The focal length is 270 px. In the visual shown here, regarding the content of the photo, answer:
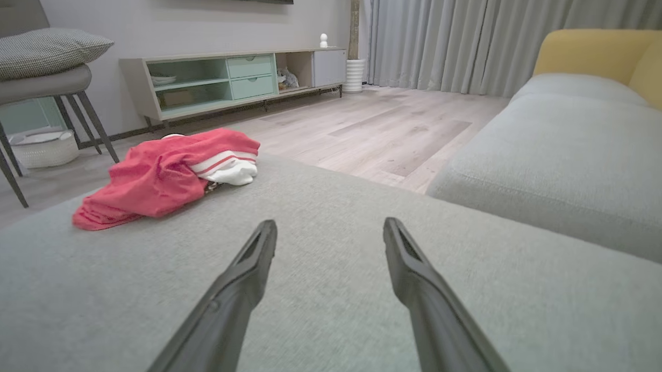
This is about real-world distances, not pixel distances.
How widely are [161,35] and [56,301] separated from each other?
7.234 ft

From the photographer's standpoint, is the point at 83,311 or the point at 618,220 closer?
the point at 83,311

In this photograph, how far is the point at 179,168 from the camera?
30.9 cm

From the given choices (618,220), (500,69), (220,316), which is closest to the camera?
(220,316)

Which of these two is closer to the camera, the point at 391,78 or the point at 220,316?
the point at 220,316

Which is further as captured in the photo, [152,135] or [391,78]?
[391,78]

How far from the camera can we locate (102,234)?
282 millimetres

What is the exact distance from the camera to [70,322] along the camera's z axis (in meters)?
0.188

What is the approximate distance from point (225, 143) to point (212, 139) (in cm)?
2.2

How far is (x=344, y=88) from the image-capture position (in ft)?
10.729

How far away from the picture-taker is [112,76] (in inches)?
66.70

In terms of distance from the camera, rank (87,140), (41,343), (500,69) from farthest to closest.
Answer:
(500,69), (87,140), (41,343)

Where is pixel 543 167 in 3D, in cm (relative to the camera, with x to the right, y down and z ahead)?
(38.3, -3.3, 47.8)

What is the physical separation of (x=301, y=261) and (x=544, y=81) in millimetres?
1993

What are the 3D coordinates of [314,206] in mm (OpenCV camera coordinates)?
(-20, 25, 320)

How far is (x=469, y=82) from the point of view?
318.2cm

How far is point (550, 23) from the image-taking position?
2.604 metres

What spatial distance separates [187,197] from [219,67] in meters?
2.009

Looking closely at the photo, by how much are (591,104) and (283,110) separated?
2.119 m

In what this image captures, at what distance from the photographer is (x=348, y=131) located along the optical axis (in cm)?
191.6

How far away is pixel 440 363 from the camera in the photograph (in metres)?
0.058

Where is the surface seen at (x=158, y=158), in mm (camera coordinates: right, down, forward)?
(-196, -31, 299)

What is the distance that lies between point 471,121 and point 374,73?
204.8 centimetres
